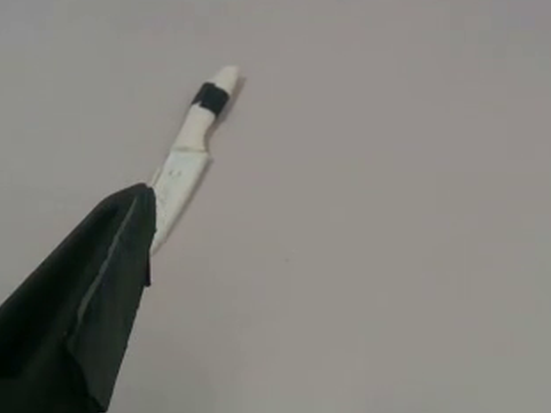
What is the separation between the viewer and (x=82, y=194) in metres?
0.41

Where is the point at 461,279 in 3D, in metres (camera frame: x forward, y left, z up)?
(0.350, -0.115, -0.045)

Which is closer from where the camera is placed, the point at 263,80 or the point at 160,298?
the point at 160,298

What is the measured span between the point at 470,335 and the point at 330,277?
0.296ft

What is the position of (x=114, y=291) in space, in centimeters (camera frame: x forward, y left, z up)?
(10.3, 2.8, -1.5)

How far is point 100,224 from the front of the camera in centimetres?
10.9

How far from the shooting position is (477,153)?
0.42m

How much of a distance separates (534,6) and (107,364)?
0.57 metres

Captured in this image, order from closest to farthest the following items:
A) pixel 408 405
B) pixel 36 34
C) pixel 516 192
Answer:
1. pixel 408 405
2. pixel 516 192
3. pixel 36 34

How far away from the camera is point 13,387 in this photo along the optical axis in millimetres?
75

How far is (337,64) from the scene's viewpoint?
0.50 meters

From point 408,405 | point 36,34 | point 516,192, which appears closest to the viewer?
point 408,405

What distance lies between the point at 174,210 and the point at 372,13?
0.953 ft

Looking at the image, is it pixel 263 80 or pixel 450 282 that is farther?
pixel 263 80

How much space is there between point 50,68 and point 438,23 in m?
0.34

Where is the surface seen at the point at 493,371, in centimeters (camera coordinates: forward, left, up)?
(30.7, -12.0, -9.1)

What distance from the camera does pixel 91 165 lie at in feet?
1.41

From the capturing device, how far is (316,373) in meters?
0.32

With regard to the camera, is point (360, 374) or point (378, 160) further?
point (378, 160)

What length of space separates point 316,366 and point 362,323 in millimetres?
38

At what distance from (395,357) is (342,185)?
135 millimetres

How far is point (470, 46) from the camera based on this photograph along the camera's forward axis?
1.660 ft

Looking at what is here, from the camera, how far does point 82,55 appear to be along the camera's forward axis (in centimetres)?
51.7
